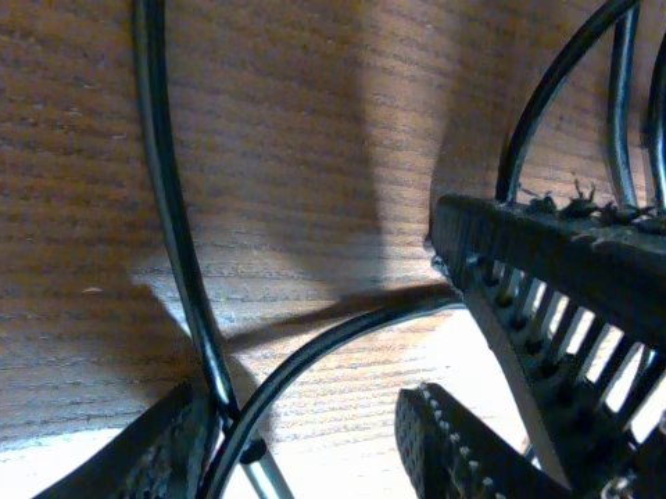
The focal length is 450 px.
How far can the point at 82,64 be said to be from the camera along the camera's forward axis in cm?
6.4

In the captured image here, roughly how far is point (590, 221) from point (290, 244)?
0.175 ft

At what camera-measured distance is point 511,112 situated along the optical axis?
11.1cm

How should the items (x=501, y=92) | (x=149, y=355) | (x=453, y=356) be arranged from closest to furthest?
(x=149, y=355)
(x=501, y=92)
(x=453, y=356)

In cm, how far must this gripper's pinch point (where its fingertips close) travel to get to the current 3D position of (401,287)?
3.9

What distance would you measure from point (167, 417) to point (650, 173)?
0.162 meters

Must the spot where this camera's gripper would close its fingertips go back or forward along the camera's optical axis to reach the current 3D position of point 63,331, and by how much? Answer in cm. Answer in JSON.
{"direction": "back", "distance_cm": 1.9}

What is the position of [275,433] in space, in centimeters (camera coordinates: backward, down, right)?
(-11.2, 4.6, -1.5)

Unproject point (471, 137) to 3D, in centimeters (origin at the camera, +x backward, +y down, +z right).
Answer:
(-10.8, -2.6, 3.2)

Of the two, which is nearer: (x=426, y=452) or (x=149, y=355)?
(x=426, y=452)

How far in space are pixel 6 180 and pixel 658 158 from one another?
167mm

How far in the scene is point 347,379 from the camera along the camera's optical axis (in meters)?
0.118

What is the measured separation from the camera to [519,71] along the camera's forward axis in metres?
0.108

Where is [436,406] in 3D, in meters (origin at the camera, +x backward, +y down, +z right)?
(-0.079, 0.027, 0.018)

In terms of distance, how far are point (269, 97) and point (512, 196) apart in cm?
7.0

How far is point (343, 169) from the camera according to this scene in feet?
0.306

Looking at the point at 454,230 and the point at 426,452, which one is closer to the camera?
the point at 426,452

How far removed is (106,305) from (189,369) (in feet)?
0.075

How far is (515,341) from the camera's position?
91 mm

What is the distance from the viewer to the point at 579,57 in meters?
0.106

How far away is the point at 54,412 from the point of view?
8.1cm

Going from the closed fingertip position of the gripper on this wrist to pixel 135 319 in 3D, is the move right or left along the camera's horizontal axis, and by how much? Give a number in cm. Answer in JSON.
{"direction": "left", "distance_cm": 3.0}

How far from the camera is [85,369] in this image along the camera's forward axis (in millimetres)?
81

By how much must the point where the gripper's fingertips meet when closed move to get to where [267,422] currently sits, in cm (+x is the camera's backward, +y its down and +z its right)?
(-1.4, 0.8, -1.0)

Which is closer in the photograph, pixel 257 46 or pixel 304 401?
pixel 257 46

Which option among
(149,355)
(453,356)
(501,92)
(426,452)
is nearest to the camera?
(426,452)
